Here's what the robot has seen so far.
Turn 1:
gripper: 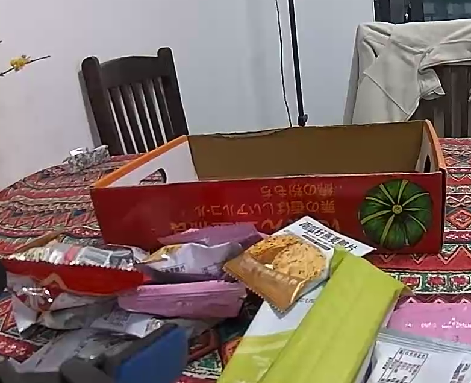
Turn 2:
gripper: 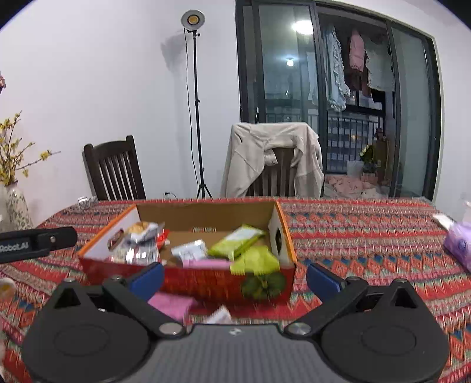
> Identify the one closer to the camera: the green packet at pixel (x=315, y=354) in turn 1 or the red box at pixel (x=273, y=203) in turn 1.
the green packet
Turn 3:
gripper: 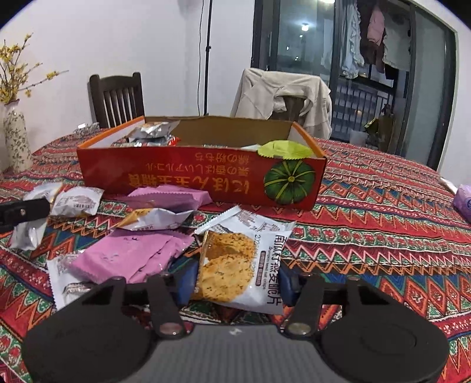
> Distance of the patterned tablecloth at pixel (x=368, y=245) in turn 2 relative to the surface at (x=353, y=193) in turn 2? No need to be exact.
109 inches
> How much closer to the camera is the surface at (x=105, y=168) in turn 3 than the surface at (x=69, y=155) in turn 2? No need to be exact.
17 inches
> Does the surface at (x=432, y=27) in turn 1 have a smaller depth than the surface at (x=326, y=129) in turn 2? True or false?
true
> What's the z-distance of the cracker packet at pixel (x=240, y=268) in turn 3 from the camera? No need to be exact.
5 inches
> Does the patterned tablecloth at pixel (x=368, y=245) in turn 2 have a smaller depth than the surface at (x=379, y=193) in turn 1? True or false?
false
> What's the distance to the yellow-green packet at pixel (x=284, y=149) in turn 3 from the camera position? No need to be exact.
9 inches
